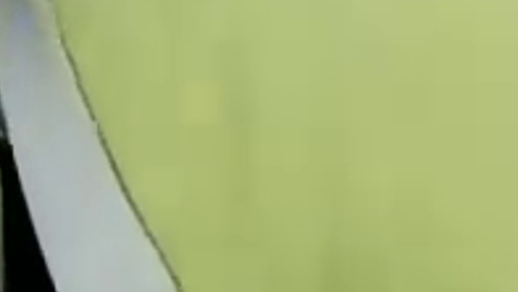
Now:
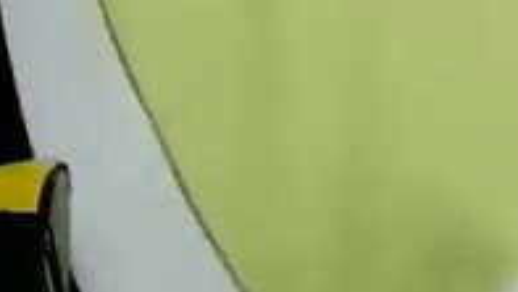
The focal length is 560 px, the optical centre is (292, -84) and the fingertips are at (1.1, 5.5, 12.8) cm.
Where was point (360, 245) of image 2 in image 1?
out of view
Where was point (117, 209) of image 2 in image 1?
out of view
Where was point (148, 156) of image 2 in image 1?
[153, 274]
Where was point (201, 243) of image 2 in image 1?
out of view
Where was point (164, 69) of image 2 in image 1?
[162, 194]
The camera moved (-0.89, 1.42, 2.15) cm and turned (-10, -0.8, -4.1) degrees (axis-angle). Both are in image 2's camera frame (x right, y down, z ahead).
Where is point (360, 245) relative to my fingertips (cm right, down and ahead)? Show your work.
In image 1: out of view, so can't triangulate
Depth by eye: about 13.4 cm
Right of the camera: about 1.9 cm
Down from the camera: about 9.0 cm
From the fingertips = (right, down, depth) - fingertips = (1.9, 9.0, 13.4) - (1.1, 5.5, 12.8) = (0.8, 3.5, 0.6) cm
Between the fingers? no
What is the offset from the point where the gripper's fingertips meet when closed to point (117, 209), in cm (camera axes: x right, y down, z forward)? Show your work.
In image 1: out of view, so can't triangulate
Depth by eye: about 14.2 cm
Right of the camera: about -5.1 cm
Down from the camera: about 8.5 cm
From the fingertips = (right, down, depth) - fingertips = (-5.1, 8.5, 14.2) - (1.1, 5.5, 12.8) = (-6.2, 3.0, 1.4) cm
Between the fingers? no
